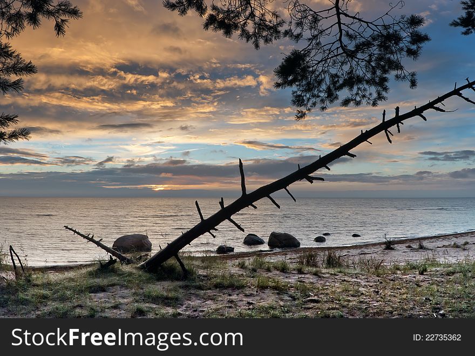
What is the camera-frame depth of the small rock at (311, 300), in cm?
676.2
